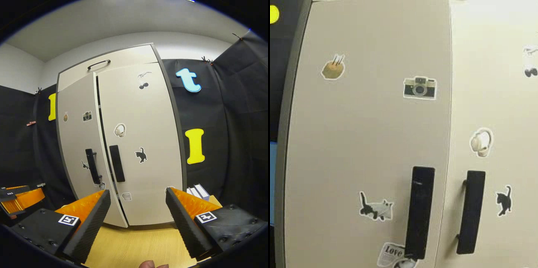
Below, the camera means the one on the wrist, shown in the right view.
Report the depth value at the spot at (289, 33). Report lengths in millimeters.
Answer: 853 mm
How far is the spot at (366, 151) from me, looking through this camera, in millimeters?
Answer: 348 mm
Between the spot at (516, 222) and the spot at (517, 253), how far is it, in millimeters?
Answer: 69 mm
